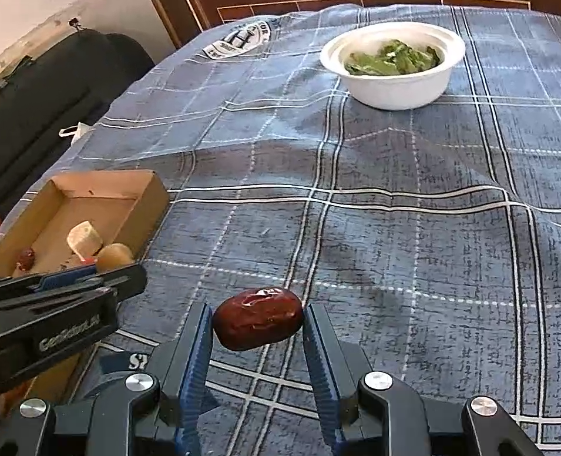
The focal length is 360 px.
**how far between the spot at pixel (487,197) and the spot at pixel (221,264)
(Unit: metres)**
About 0.206 metres, straight-line.

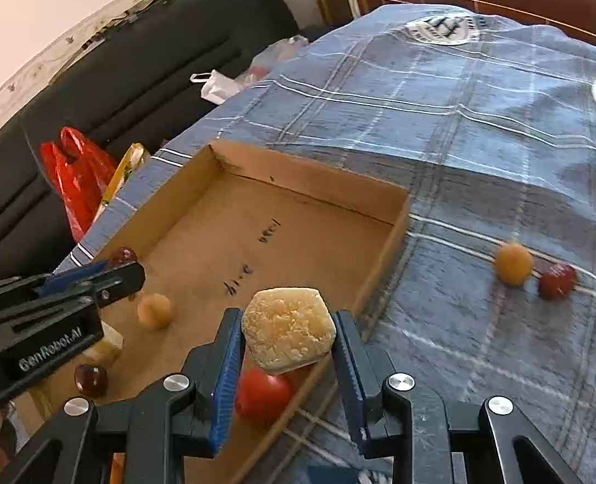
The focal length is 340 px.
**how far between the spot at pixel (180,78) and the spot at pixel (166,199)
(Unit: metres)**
About 0.888 metres, straight-line.

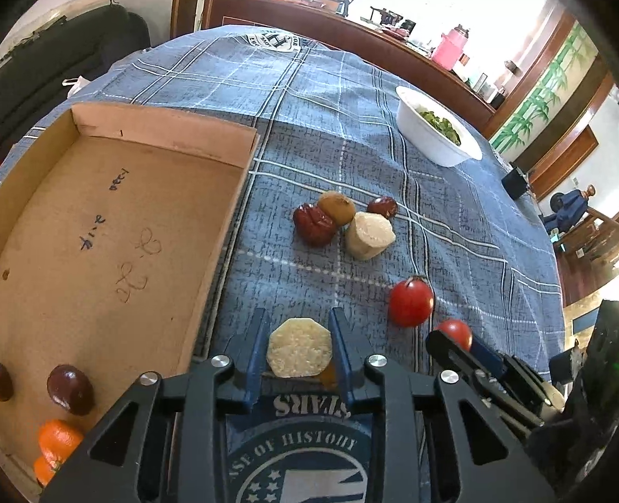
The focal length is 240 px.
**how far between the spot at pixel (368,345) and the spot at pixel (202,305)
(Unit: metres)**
About 0.071 metres, straight-line.

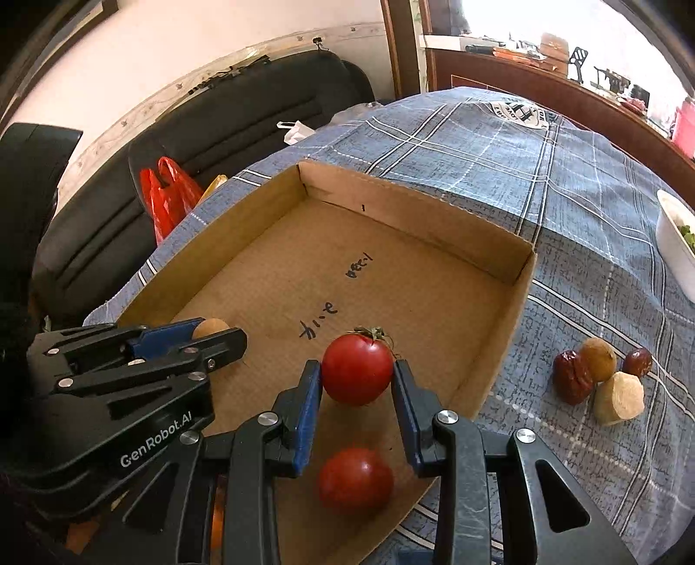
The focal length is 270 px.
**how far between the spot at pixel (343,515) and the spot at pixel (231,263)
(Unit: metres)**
About 0.194 metres, straight-line.

